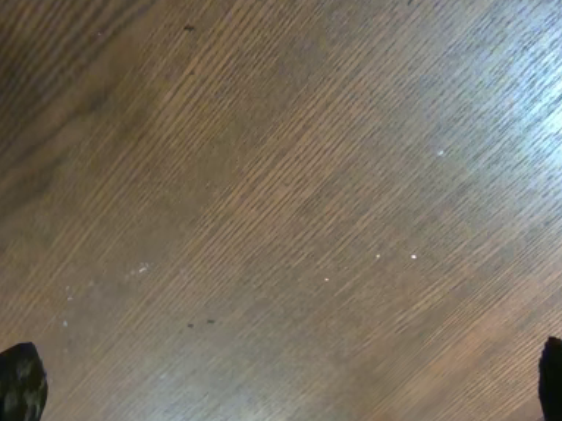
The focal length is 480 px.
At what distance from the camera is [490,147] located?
0.216 meters

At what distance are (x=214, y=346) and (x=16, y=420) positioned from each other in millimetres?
180

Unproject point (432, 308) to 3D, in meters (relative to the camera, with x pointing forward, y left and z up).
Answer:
(0.255, -0.080, -0.052)

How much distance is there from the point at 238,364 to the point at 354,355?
0.211 feet

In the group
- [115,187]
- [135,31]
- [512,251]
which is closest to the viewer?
[135,31]

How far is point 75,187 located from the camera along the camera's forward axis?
0.217 m

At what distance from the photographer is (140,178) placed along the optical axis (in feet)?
0.711

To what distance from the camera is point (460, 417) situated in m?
0.291

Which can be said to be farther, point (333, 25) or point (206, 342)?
point (206, 342)

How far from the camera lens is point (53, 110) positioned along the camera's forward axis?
20.2 cm

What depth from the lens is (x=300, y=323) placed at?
25.5cm

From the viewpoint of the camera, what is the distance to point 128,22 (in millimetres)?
188

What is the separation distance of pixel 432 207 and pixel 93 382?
8.16 inches

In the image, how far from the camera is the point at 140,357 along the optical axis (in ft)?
0.859

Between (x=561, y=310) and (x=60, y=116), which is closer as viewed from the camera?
(x=60, y=116)

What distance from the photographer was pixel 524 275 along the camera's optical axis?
0.248m

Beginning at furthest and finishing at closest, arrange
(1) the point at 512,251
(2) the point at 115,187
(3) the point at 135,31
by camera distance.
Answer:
(1) the point at 512,251 > (2) the point at 115,187 > (3) the point at 135,31

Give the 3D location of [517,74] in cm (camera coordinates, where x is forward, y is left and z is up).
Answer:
(20.2, -10.1, 5.8)

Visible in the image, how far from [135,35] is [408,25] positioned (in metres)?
0.111

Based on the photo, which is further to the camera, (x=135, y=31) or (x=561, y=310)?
(x=561, y=310)

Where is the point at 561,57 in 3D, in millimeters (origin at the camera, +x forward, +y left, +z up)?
(200, -119, 65)

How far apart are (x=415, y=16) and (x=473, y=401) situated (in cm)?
22.2

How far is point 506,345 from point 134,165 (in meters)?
0.221
